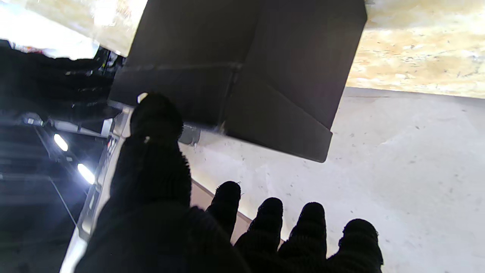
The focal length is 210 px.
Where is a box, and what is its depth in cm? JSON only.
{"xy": [246, 76], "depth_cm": 9.4}
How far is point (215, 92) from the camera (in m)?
0.095
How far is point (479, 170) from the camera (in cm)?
26.2
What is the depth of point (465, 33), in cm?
18.6
